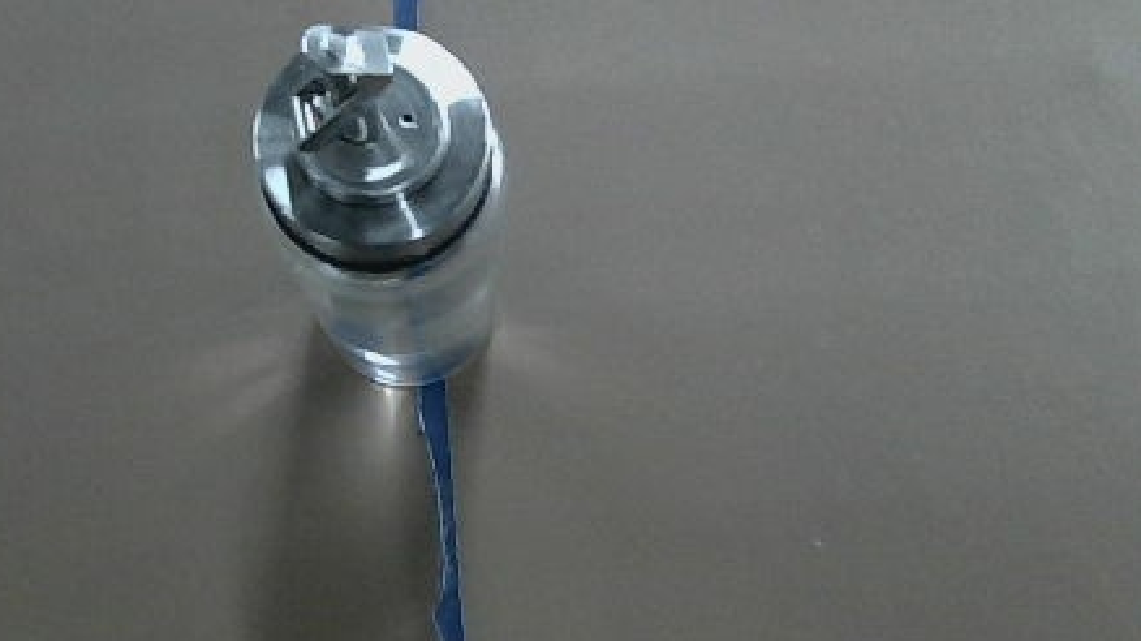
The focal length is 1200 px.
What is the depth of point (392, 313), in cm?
30.0
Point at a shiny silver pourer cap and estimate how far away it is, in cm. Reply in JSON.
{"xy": [368, 136], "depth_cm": 24.9}
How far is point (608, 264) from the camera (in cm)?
42.0
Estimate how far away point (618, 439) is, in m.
0.404
